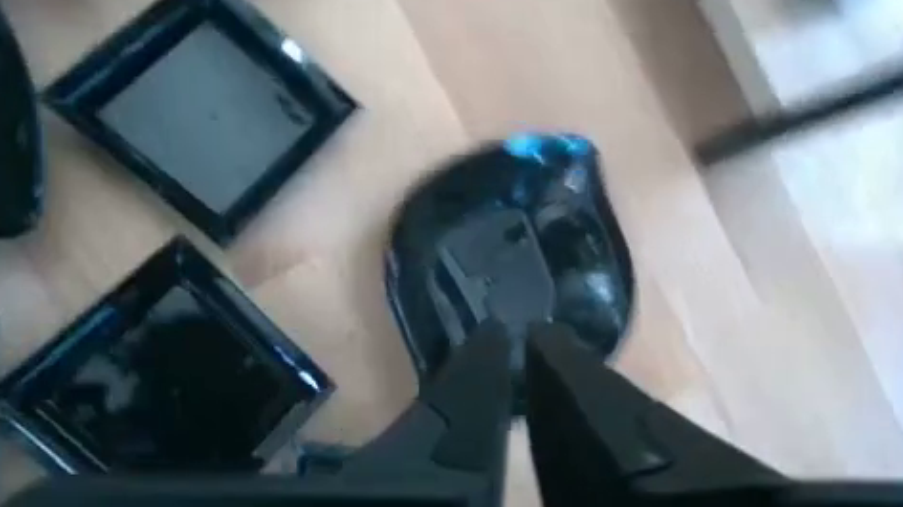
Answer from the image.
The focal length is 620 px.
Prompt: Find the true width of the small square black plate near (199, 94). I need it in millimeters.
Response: Probably around 64 millimeters.

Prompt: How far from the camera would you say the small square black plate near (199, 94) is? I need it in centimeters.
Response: Maybe 19 centimeters.

